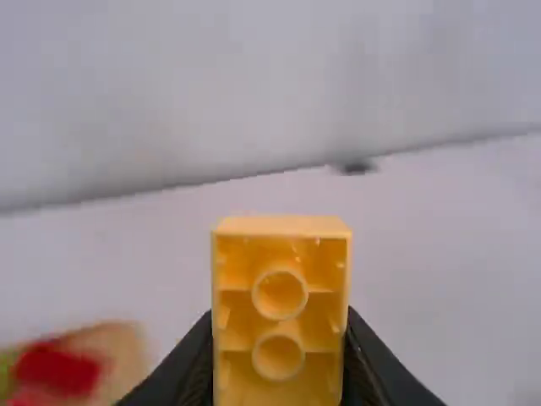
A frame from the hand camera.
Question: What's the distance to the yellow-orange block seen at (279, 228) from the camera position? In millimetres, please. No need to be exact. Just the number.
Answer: 77

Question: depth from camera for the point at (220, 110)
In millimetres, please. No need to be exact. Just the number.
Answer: 414

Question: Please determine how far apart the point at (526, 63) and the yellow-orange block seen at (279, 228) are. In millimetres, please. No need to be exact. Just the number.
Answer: 698

